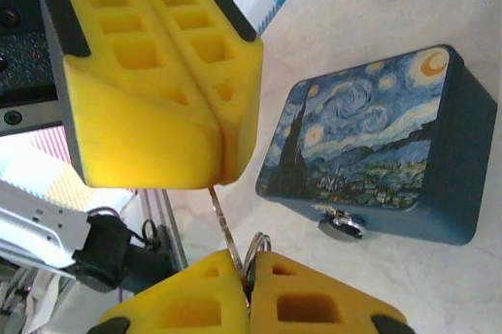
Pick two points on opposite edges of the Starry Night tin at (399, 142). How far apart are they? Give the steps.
Real size ≈ 18.2 cm
Opposite edges: (273, 137), (489, 146)
Apparent size = √((489 − 273)² + (146 − 137)²) = 216 px
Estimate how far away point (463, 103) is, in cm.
26.1
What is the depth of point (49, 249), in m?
0.450
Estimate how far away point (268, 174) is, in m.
0.361
